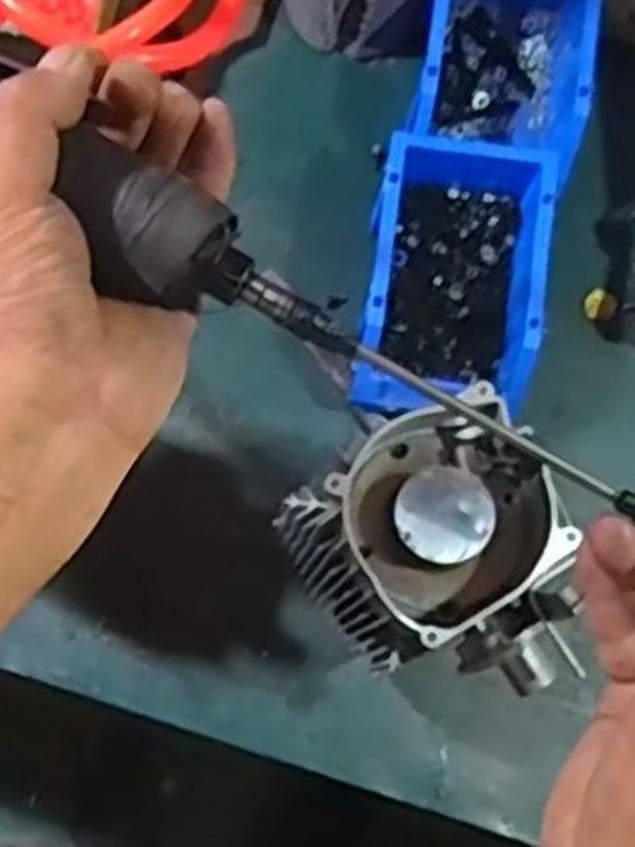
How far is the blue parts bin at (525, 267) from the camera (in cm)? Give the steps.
Edges: (430, 136), (392, 414)
Real size: about 19.6 cm
Size in pixels = sqrt((430 - 392)^2 + (414 - 136)^2) = 281 px
Focal length: about 1070 px
Distance = focal length * real size / size in pixels = 1070 * 19.6 / 281 = 74.6 cm
